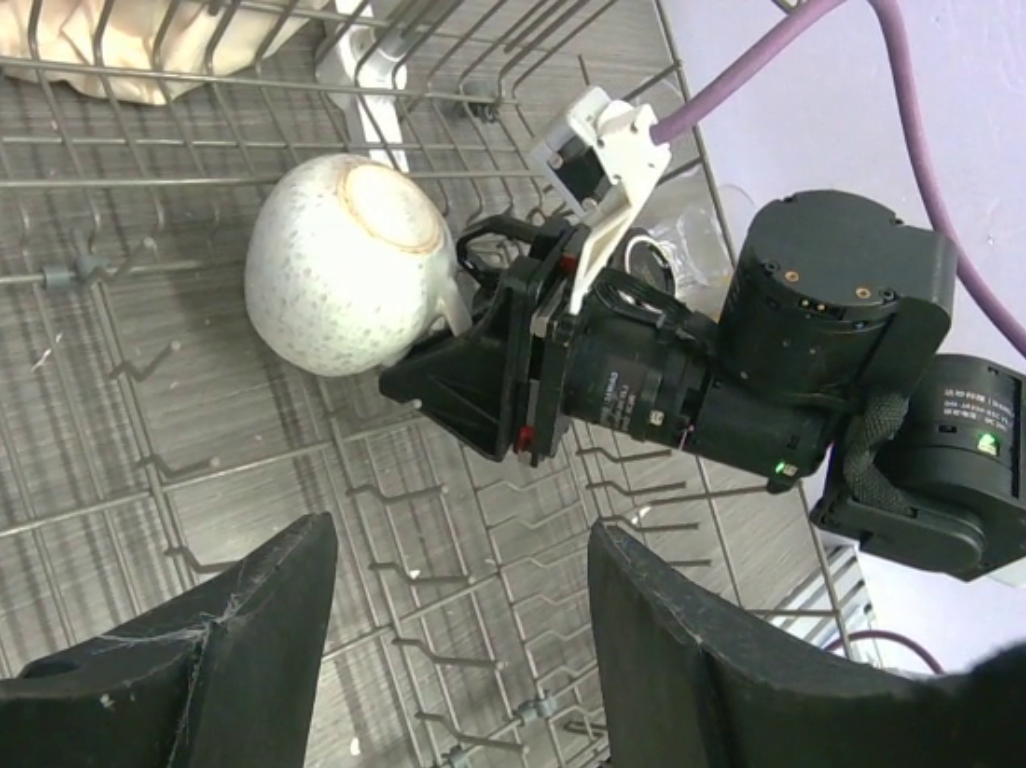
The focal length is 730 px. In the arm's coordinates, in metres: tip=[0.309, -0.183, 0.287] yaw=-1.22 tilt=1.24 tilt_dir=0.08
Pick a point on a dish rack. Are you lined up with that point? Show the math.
Dish rack: pixel (90, 433)
Where the gripper would land, going straight down: (130, 596)
Error right in the image: about -0.028 m
Error up in the image: about 0.077 m
Image right, in the arm's axes = (cos(yaw), sin(yaw)) = (cos(-1.22), sin(-1.22)) = (0.344, -0.939)
Image up, in the arm's axes = (-sin(yaw), cos(yaw)) = (0.939, 0.344)
Move = error right * image right + error up * image up = -0.028 * (0.344, -0.939) + 0.077 * (0.939, 0.344) = (0.063, 0.053) m
Goal = tip + move = (0.309, -0.183) + (0.063, 0.053) = (0.372, -0.130) m
Length of the move = sqrt(0.063^2 + 0.053^2) = 0.082 m
Lined up (within 0.02 m)? 0.082 >= 0.02, so no
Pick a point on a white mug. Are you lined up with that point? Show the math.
White mug: pixel (351, 265)
Where the gripper would land, going straight down: (130, 596)
Error right in the image: about 0.043 m
Error up in the image: about 0.137 m
Image right, in the arm's axes = (cos(yaw), sin(yaw)) = (cos(-1.22), sin(-1.22)) = (0.344, -0.939)
Image up, in the arm's axes = (-sin(yaw), cos(yaw)) = (0.939, 0.344)
Move = error right * image right + error up * image up = 0.043 * (0.344, -0.939) + 0.137 * (0.939, 0.344) = (0.143, 0.007) m
Goal = tip + move = (0.309, -0.183) + (0.143, 0.007) = (0.452, -0.176) m
Length of the move = sqrt(0.143^2 + 0.007^2) = 0.143 m
Lined up (within 0.02 m)? 0.143 >= 0.02, so no
